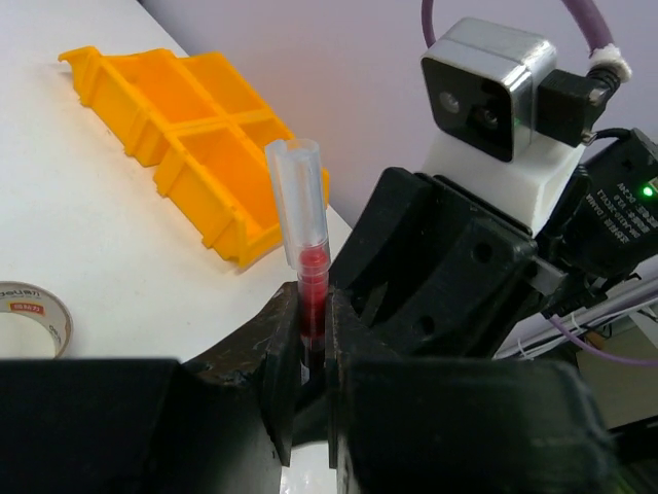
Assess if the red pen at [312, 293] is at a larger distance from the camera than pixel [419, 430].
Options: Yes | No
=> Yes
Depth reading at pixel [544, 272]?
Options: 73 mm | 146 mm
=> 146 mm
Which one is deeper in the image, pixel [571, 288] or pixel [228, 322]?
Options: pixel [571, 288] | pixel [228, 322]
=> pixel [228, 322]
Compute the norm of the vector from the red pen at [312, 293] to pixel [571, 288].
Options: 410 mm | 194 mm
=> 194 mm
